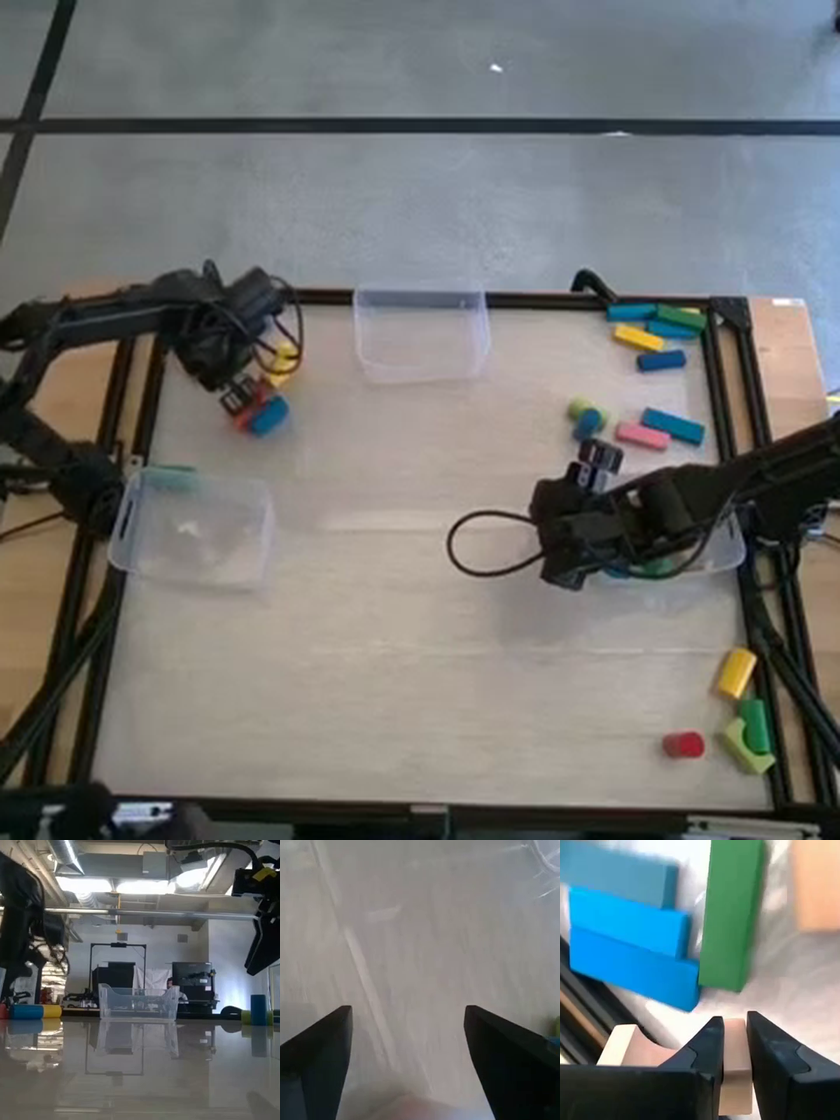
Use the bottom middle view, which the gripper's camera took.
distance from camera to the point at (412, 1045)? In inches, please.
It's roughly 8.1 inches from the lens.
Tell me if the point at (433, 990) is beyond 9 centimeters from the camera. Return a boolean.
True
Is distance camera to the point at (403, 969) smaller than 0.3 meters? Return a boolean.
True
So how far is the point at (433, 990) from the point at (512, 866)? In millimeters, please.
Around 158 millimeters, point to point.
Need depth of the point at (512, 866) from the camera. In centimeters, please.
Estimated at 28.3 centimeters.
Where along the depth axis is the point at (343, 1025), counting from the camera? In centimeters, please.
It's about 8.6 centimeters away.
